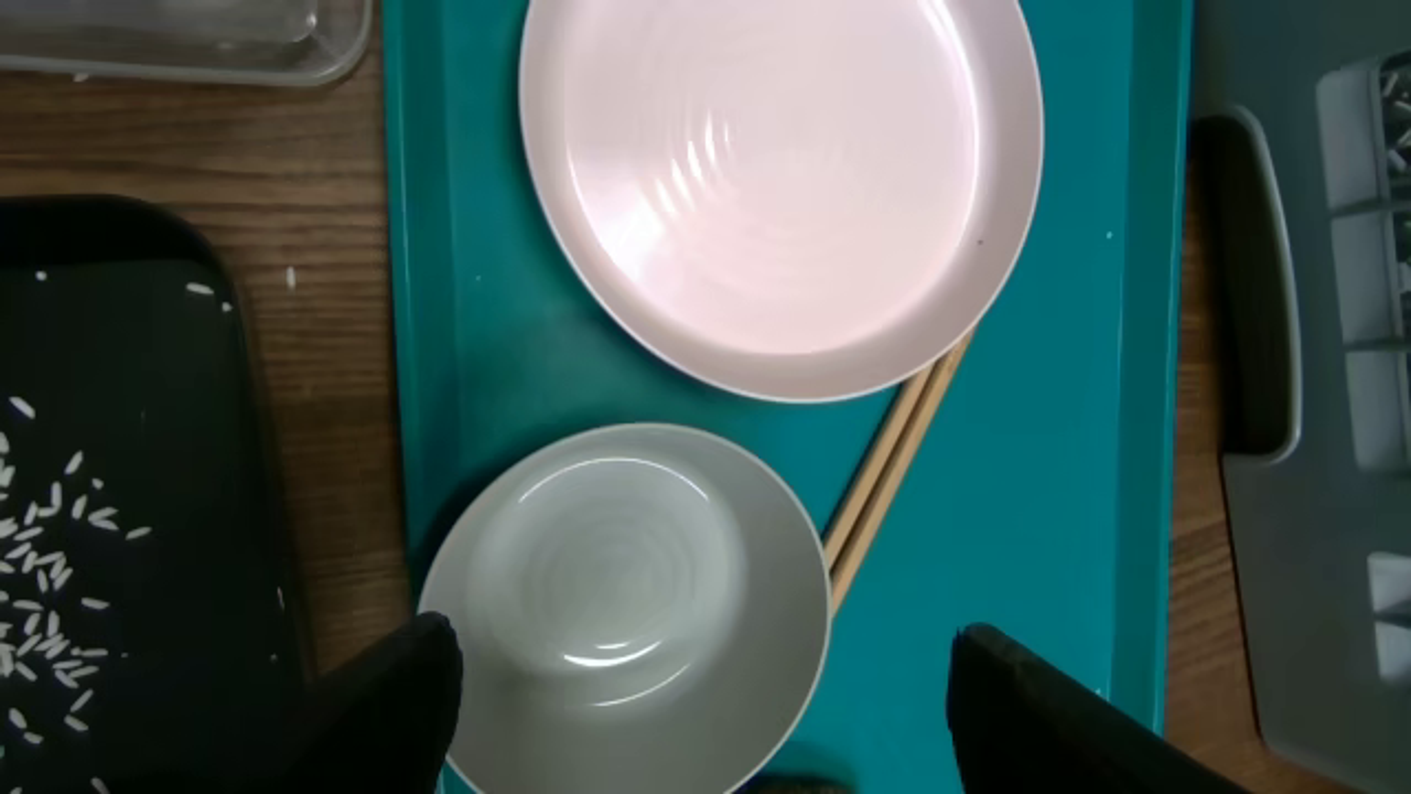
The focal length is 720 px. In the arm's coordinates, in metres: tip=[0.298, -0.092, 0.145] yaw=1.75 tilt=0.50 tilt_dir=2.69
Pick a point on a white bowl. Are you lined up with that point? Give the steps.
White bowl: pixel (629, 576)
Where the gripper would land: (568, 476)
Offset right in the image ≈ 0.021 m
Offset up in the image ≈ -0.037 m
Image right, in the arm's axes = (cos(yaw), sin(yaw)) = (cos(1.75), sin(1.75)) = (-0.178, 0.984)
Image up, in the arm's axes = (-sin(yaw), cos(yaw)) = (-0.984, -0.178)
Move = offset right · image right + offset up · image up = 0.021 · (-0.178, 0.984) + (-0.037) · (-0.984, -0.178) = (0.033, 0.027) m
Goal = tip + move = (0.298, -0.092) + (0.033, 0.027) = (0.331, -0.065) m
Length of the move = √(0.033² + 0.027²) = 0.043 m
Lined up (within 0.02 m)? 0.043 ≥ 0.02, so no
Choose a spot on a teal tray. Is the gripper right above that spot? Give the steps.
Teal tray: pixel (1021, 543)
Where the gripper would land: (568, 476)
Offset right in the image ≈ 0.189 m
Offset up in the image ≈ -0.039 m
Image right, in the arm's axes = (cos(yaw), sin(yaw)) = (cos(1.75), sin(1.75)) = (-0.178, 0.984)
Image up, in the arm's axes = (-sin(yaw), cos(yaw)) = (-0.984, -0.178)
Move = offset right · image right + offset up · image up = 0.189 · (-0.178, 0.984) + (-0.039) · (-0.984, -0.178) = (0.005, 0.193) m
Goal = tip + move = (0.298, -0.092) + (0.005, 0.193) = (0.303, 0.101) m
Length of the move = √(0.005² + 0.193²) = 0.193 m
Lined up (within 0.02 m)? 0.193 ≥ 0.02, so no
